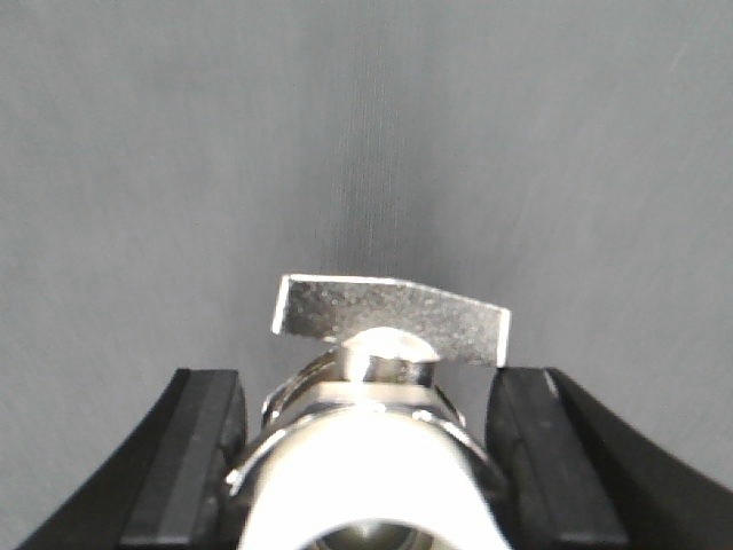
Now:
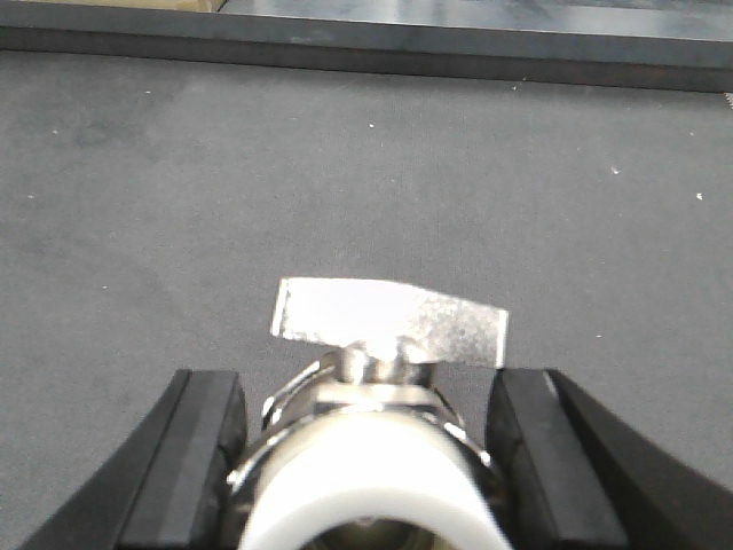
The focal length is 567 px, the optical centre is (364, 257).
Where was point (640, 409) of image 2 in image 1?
[703, 177]
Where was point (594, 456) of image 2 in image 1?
on the gripper
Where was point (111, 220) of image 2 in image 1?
out of view
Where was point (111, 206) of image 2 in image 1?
out of view
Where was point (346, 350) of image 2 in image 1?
moved
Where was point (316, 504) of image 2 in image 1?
moved
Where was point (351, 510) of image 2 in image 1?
moved
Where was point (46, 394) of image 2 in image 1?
out of view
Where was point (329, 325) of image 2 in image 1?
moved
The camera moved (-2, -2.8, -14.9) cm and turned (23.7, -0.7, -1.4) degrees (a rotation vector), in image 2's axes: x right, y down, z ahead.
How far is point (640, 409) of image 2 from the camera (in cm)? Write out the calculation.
In image 1: (703, 177)
Lens distortion: small
With the camera's turn undone = (703, 177) rotated by (-23.7, 0.7, 1.4) degrees = (722, 425)
Parallax in x = 722 - 640 = 82 px
Pixels from centre = 722 - 364 = 358 px
Depth = (focal length * move right - pixels from centre * move ahead) / parallax = (567 * (-2) - 358 * (-14.9)) / 82 = (-1134 - (-5334.2)) / 82 = 4200.2 / 82 = 51.2 cm
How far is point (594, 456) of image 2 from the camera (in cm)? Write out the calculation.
In image 1: it moves with the camera, so can't triangulate
Estimated depth: about 8.7 cm
